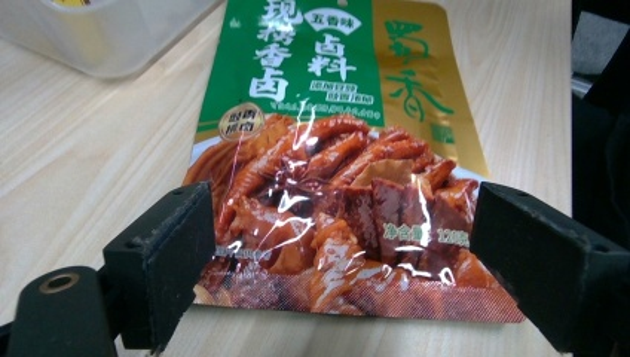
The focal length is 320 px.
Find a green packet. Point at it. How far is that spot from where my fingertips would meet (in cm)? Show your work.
Where the fingertips would meet: at (344, 197), depth: about 11.2 cm
Green packet: at (338, 155), depth: about 16.5 cm
Ahead = object depth - fingertip depth = 16.5 - 11.2 = 5.3 cm
Right of the fingertips: about 0.2 cm
Down from the fingertips: about -1.8 cm
Distance = sqrt(ahead^2 + right^2 + down^2) = sqrt(5.3^2 + 0.2^2 + (-1.8)^2) = 5.6 cm
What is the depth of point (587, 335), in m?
0.06
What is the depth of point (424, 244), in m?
0.14
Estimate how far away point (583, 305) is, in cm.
6.3
